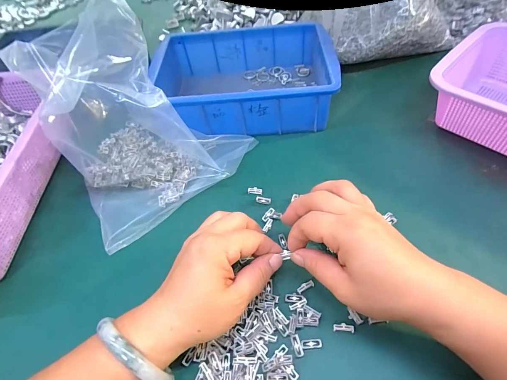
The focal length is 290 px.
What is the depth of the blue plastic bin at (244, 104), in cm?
41.9
